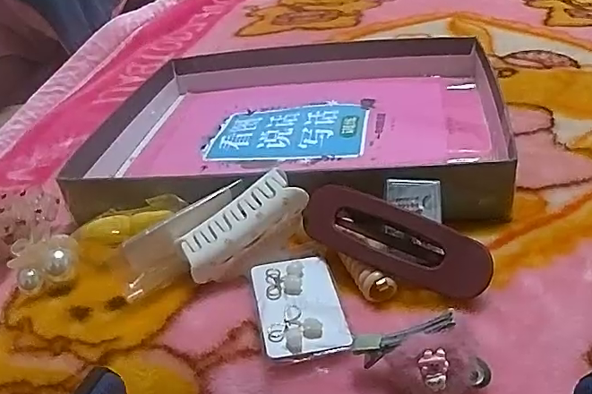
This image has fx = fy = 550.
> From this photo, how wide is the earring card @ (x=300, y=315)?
about 4.1 centimeters
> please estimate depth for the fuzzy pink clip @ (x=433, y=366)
about 21.5 centimeters
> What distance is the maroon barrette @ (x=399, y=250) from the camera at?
about 28.2 centimeters
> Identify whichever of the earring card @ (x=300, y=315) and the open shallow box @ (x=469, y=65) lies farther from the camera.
the open shallow box
